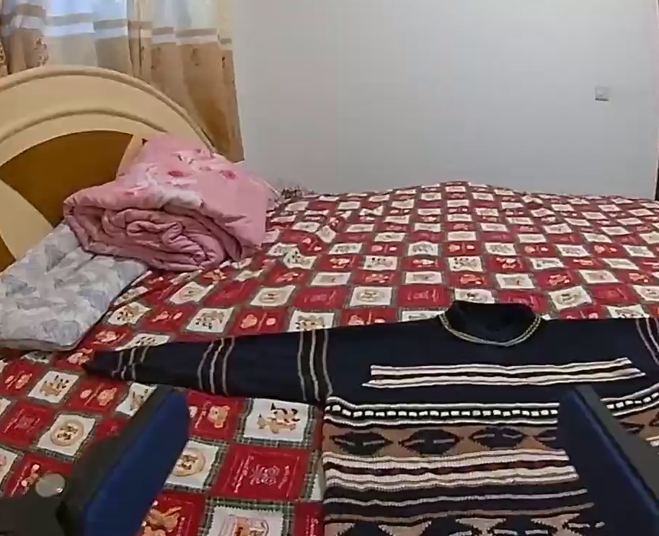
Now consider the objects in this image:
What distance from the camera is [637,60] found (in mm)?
1900

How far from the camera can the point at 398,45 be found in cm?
211.0

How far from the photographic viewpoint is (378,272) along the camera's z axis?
92.0cm

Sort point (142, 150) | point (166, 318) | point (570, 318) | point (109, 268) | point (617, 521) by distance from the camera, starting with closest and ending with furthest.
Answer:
1. point (617, 521)
2. point (570, 318)
3. point (166, 318)
4. point (109, 268)
5. point (142, 150)

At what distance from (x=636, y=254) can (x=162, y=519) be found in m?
1.11

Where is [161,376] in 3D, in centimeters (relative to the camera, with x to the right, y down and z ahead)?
(-24.5, 15.6, 59.3)

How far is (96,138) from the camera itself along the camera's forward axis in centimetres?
108.5

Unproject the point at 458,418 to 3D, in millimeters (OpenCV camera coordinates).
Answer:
(147, 175, 477)

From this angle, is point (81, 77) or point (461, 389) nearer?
point (461, 389)

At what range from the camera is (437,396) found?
1.712ft

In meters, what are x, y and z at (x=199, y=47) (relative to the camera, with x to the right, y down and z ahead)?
(-0.544, -0.882, 1.580)

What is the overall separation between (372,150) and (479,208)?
1.08 meters

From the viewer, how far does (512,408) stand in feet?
1.59

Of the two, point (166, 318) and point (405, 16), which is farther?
point (405, 16)

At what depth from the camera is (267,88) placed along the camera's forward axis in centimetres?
226.8

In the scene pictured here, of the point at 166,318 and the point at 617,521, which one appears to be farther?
the point at 166,318

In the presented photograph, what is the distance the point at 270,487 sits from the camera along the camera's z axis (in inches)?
16.25

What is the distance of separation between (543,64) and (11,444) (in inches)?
103.19

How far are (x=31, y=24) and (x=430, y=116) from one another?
1.94 meters

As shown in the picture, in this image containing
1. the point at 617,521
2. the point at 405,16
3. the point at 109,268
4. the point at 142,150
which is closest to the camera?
the point at 617,521

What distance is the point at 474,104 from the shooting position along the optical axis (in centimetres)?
217.2

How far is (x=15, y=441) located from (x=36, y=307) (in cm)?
31.2

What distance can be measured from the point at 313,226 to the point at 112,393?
0.81m
